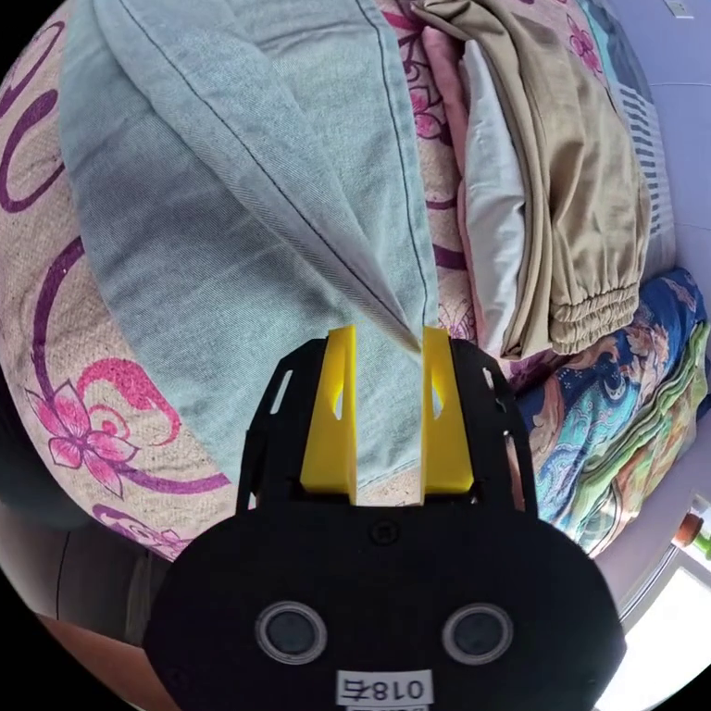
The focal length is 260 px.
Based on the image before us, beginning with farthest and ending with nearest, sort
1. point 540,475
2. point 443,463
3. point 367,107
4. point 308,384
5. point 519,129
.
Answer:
point 540,475
point 367,107
point 519,129
point 308,384
point 443,463

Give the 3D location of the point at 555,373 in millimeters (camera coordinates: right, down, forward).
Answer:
(292, 33, 316)

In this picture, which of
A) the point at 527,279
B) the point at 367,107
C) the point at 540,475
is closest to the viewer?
the point at 367,107

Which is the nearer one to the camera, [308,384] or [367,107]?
[308,384]

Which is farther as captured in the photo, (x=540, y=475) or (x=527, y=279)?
(x=540, y=475)

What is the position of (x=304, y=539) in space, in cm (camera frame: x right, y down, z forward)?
(-1.2, 3.9, 4.8)

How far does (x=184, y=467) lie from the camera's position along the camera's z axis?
0.717 ft

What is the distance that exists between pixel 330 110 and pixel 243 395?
22.9 centimetres

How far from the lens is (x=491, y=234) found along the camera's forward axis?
17.7 centimetres

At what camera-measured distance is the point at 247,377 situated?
198mm

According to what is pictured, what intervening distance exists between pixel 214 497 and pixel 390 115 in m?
0.395

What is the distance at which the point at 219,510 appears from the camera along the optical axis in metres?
0.252

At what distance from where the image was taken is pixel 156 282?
0.152 m

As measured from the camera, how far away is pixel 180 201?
13.5cm

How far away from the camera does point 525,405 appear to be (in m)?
0.292

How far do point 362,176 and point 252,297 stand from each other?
0.399 feet

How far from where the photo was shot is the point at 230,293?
0.172 meters

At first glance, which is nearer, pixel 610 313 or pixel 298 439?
pixel 298 439

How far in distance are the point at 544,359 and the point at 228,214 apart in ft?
1.385

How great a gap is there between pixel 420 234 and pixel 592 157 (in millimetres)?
196

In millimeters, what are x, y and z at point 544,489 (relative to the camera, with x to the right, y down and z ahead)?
(240, 183, 263)

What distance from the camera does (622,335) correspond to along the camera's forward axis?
12.19 inches

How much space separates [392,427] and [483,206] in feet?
0.723
